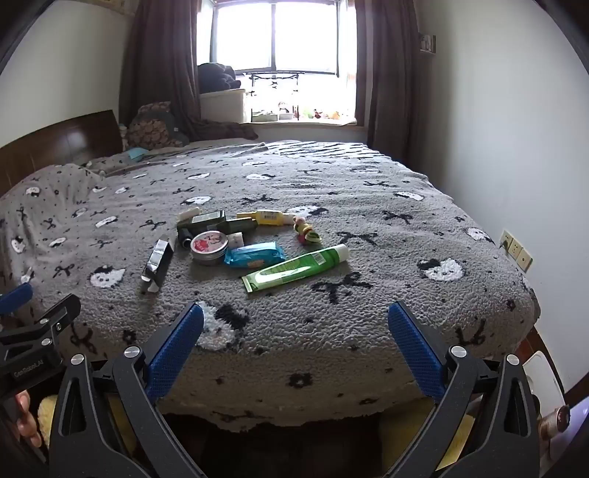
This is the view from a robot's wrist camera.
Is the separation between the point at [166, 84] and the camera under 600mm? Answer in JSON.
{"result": false}
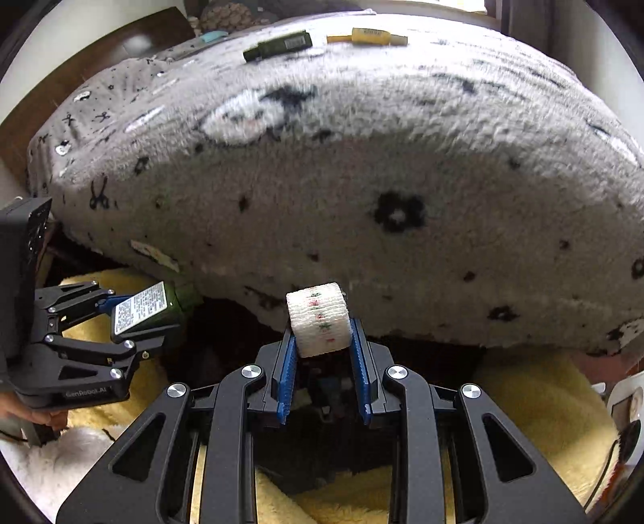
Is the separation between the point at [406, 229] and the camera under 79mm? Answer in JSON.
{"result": false}
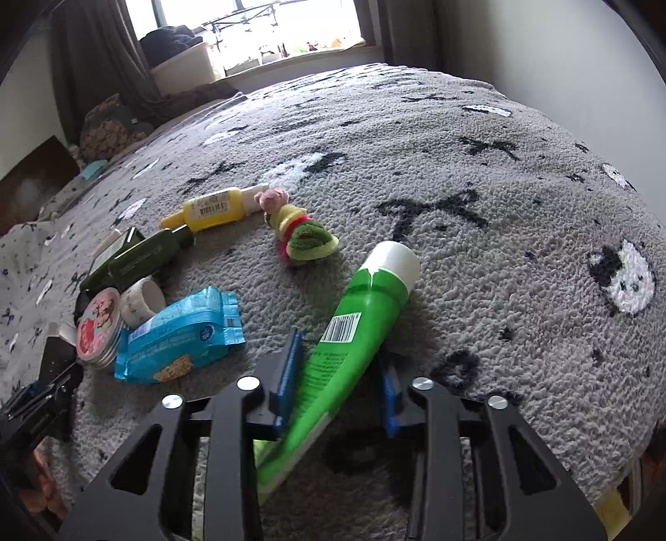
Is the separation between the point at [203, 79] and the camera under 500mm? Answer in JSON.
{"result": false}
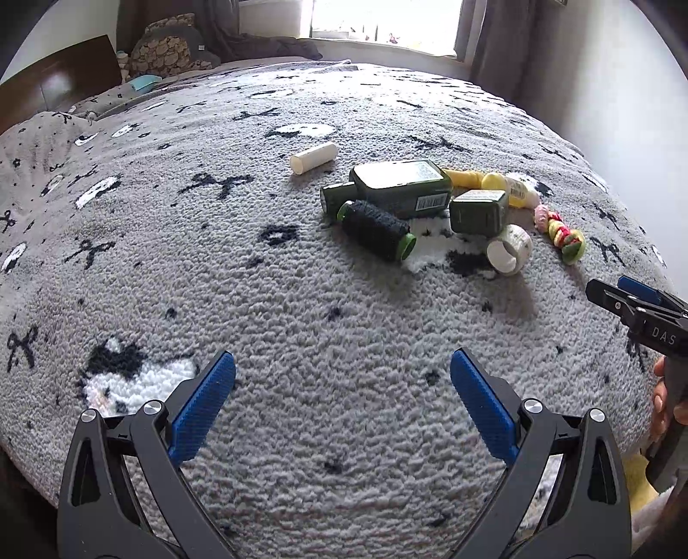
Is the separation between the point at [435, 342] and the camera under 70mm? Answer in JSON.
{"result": false}
